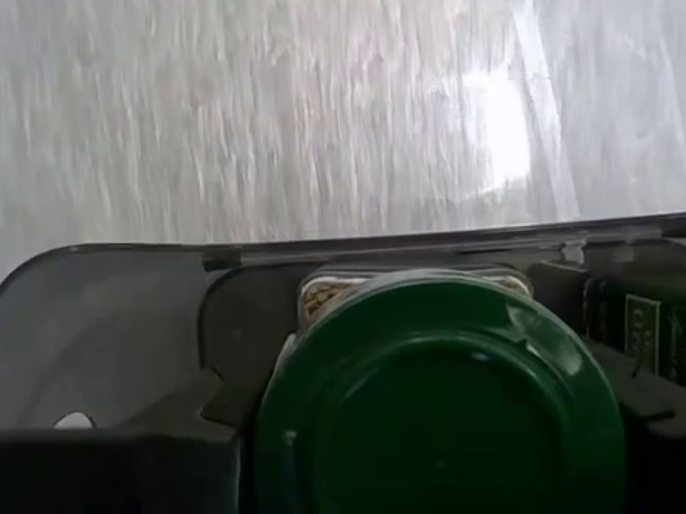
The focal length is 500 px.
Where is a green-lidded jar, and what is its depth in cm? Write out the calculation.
Position in the image: (442, 407)
Edges: (265, 394), (612, 394)
Apparent size = 612 − 265 = 347 px
Real size ≈ 4.3 cm
Distance from the camera = focal length × real size / apparent size = 500 × 4.3 / 347 = 6.2 cm
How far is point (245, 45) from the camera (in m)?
0.181
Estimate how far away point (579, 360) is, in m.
0.061
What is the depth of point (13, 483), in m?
0.035
